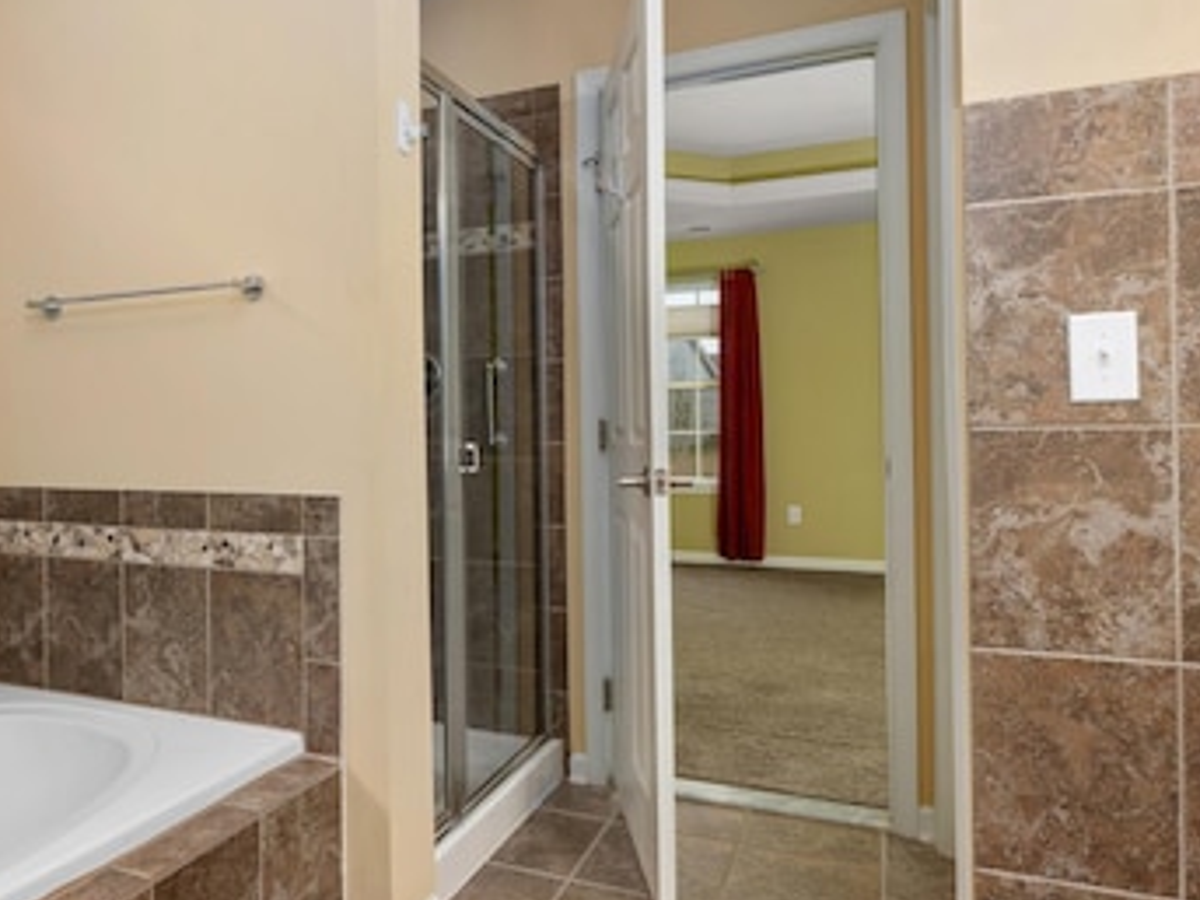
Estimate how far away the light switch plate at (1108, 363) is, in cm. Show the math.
Edges: (1103, 310), (1103, 403)
Real span ~ 12.9 cm
Apparent span = 403 - 310 = 93 px
Focal length ~ 870 px
Distance from the camera = focal length * real span / apparent span = 870 * 12.9 / 93 = 120.7 cm
